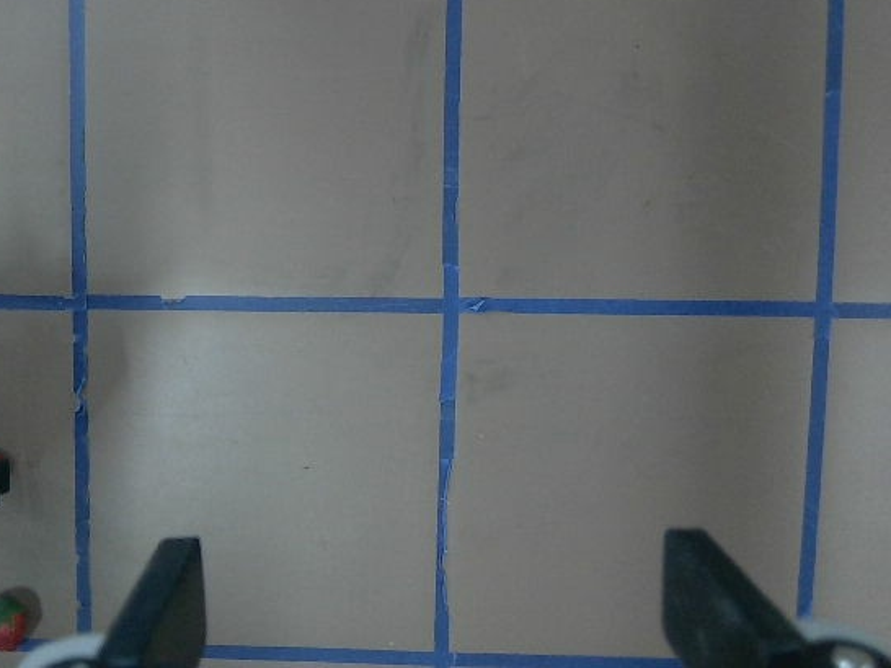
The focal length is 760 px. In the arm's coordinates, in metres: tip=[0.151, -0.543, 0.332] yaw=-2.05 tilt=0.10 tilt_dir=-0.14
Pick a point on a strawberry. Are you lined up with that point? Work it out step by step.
Strawberry: at (4, 618)
Where the gripper would land: (413, 362)
Gap right in the image ≈ -0.270 m
Gap up in the image ≈ -0.162 m
Image right, in the arm's axes = (cos(yaw), sin(yaw)) = (cos(-2.05), sin(-2.05)) = (-0.461, -0.887)
Image up, in the arm's axes = (-sin(yaw), cos(yaw)) = (0.887, -0.461)
Move = gap right × image right + gap up × image up = -0.270 × (-0.461, -0.887) + (-0.162) × (0.887, -0.461) = (-0.019, 0.314) m
New position = tip + move = (0.151, -0.543) + (-0.019, 0.314) = (0.132, -0.229) m
Length of the move = √((-0.019)² + 0.314²) = 0.315 m
Lined up (within 0.02 m)? 0.315 ≥ 0.02, so no
